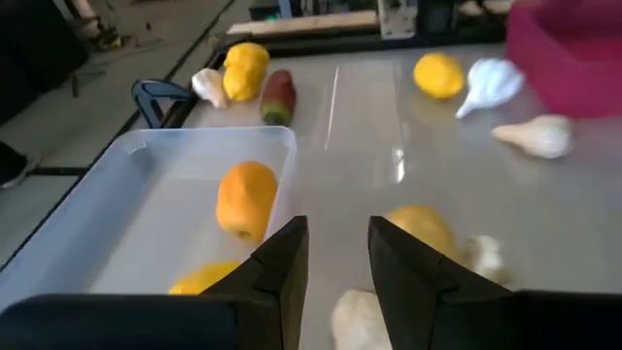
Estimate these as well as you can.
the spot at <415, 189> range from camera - 0.305 metres
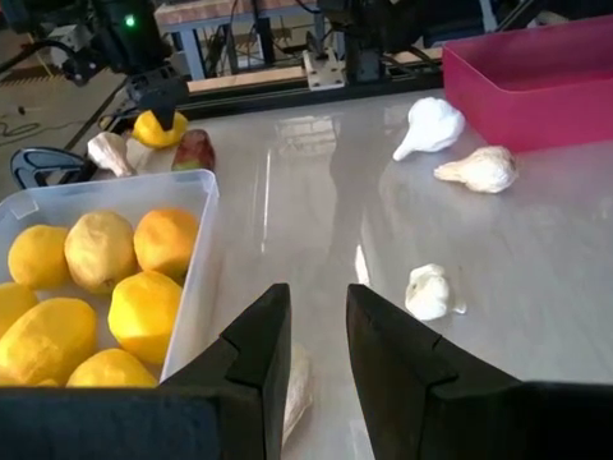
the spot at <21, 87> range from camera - 3.824 metres
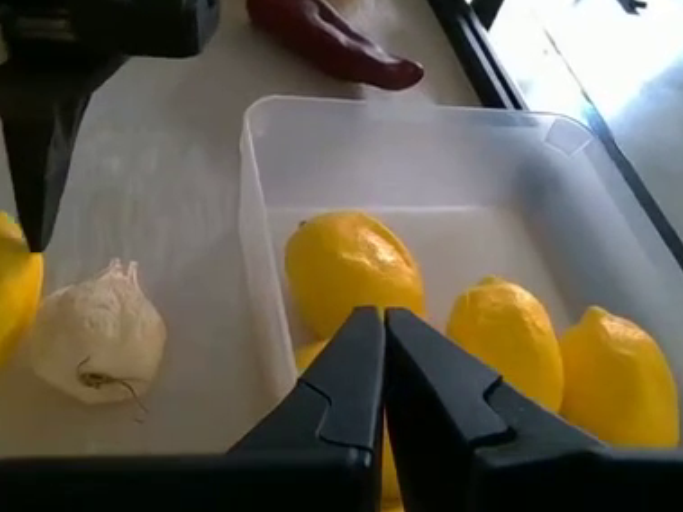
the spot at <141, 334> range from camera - 0.210 metres
